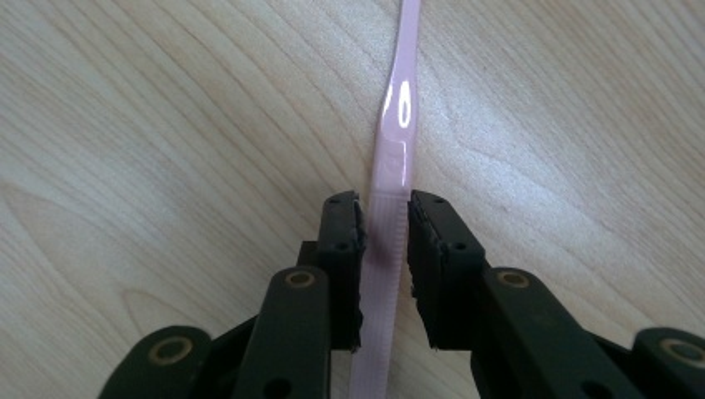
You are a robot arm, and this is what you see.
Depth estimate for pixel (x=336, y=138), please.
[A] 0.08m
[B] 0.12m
[B] 0.12m

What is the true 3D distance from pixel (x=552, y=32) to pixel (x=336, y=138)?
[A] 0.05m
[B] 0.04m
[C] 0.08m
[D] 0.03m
[C] 0.08m

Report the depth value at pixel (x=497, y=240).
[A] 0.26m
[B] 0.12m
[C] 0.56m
[B] 0.12m

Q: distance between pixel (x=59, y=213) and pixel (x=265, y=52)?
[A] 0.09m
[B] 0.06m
[A] 0.09m

